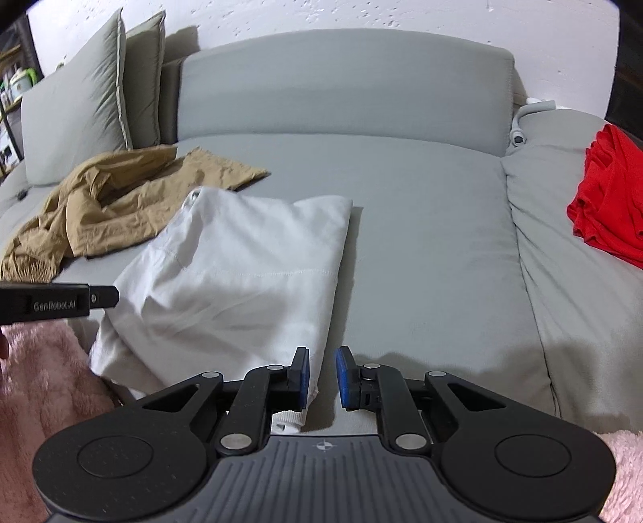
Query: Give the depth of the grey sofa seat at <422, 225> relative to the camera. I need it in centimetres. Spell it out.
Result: Thirty-five centimetres
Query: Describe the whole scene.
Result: A grey sofa stands against a white wall, with several pieces of fabric in different colours lying on it and pillows at the left. Black gripper jaws reach in from the bottom of the view, and fluffy pink material shows in the lower corners.
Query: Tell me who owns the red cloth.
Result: Can't tell from the photo.
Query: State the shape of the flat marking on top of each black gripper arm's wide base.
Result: Circular.
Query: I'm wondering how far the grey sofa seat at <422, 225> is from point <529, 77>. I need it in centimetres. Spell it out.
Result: Sixty-five centimetres
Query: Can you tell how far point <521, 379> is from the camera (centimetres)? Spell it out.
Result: Nineteen centimetres
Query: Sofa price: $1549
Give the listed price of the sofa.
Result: The sofa is listed at $1549.
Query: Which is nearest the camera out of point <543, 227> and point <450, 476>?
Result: Point <450, 476>
